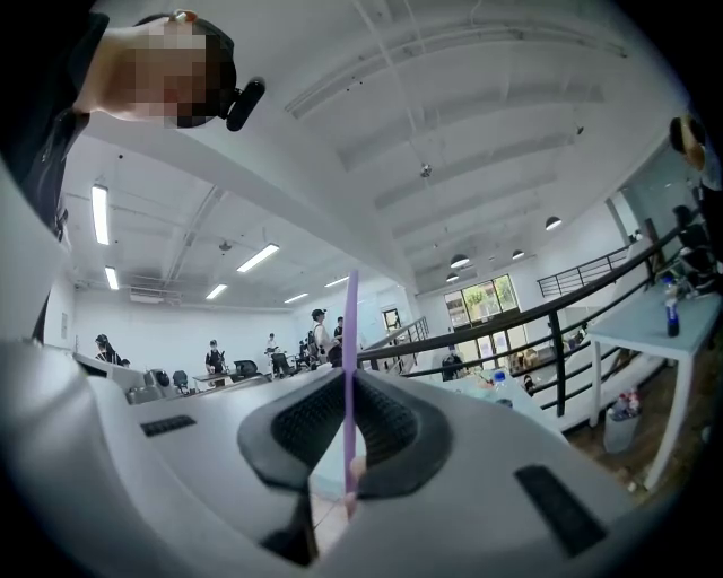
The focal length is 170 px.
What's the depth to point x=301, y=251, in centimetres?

463.6

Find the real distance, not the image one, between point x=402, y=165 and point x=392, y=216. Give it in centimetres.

149.1

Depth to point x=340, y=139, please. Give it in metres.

1.942

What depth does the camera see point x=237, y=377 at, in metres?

1.640

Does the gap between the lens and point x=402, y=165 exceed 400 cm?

No.

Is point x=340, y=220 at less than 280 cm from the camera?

Yes.

